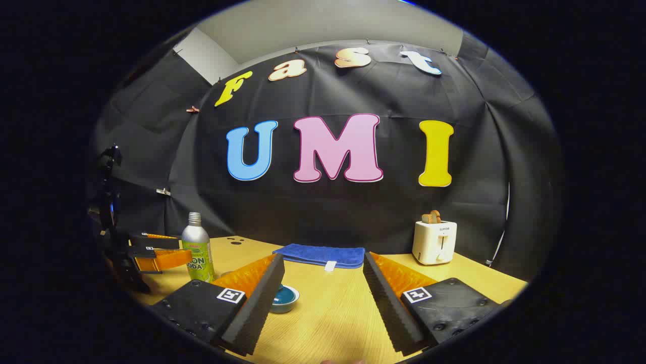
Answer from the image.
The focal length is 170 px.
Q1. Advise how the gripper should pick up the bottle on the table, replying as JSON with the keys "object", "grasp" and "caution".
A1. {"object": "bottle", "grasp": "close the jaws around the sides of the body", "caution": "keep it upright and avoid squeezing too hard"}

Q2. Now find how far the spot at pixel (205, 216) is from the folded blue cloth at (320, 254). (in cm) Reply in plain English.
A2. Roughly 82 cm.

Q3. What's the camera depth reading for the spot at pixel (459, 226) in cm? Reply in plain English.
A3. 43 cm or so.

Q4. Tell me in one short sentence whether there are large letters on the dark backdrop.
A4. Yes, there are large colourful letters on the dark backdrop.

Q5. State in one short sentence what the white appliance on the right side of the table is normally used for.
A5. It is a toaster, normally used for toasting slices of bread.

Q6. What is the distance between the camera and the spot at pixel (312, 205) in cm? Reply in plain English.
A6. That's 64 cm.

Q7. How far off is the folded blue cloth at (320, 254) from whoever took this picture in cm? Reply in plain English.
A7. 54 cm.

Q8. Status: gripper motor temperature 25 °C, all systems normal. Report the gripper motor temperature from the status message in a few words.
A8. 25 °C

